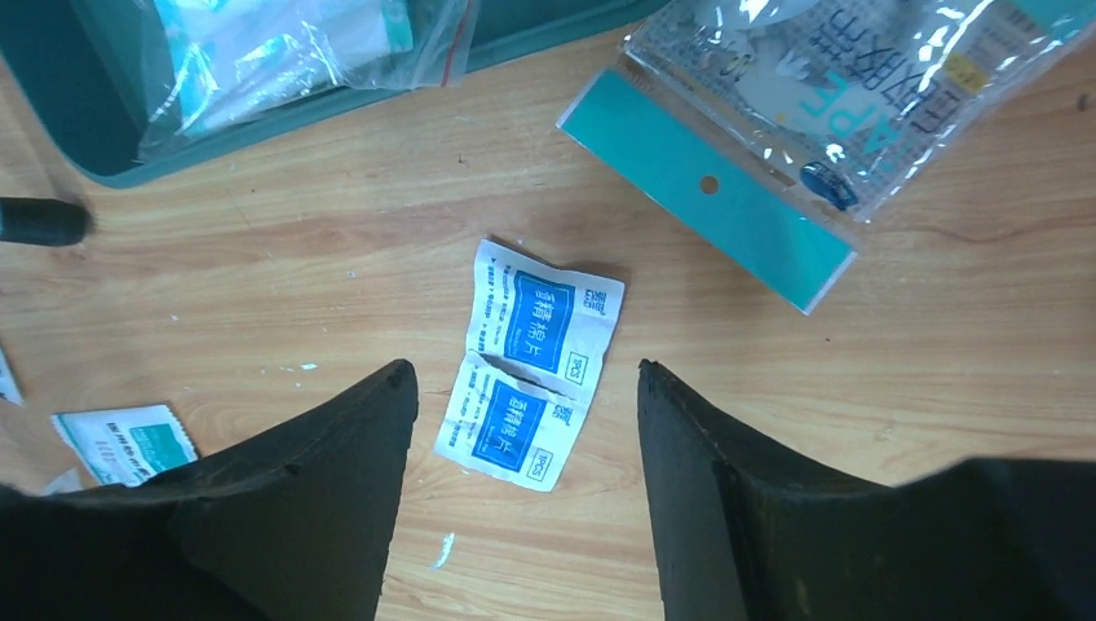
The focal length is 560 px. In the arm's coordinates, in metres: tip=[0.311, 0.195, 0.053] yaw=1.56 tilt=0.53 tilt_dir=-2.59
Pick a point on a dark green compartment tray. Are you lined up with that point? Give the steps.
Dark green compartment tray: pixel (70, 39)
Spot straight below the gripper: (558, 318)
Offset right in the image ≈ -0.167 m
Offset up in the image ≈ 0.085 m
Image right, in the arm's axes = (cos(yaw), sin(yaw)) = (cos(1.56), sin(1.56)) = (0.011, 1.000)
Image up, in the arm's axes = (-sin(yaw), cos(yaw)) = (-1.000, 0.011)
Move = offset right × image right + offset up × image up = -0.167 × (0.011, 1.000) + 0.085 × (-1.000, 0.011) = (-0.087, -0.166) m
New position = tip + move = (0.311, 0.195) + (-0.087, -0.166) = (0.224, 0.029) m
Distance to move = √((-0.087)² + (-0.166)²) = 0.187 m
Lined up (within 0.02 m)? 0.187 ≥ 0.02, so no
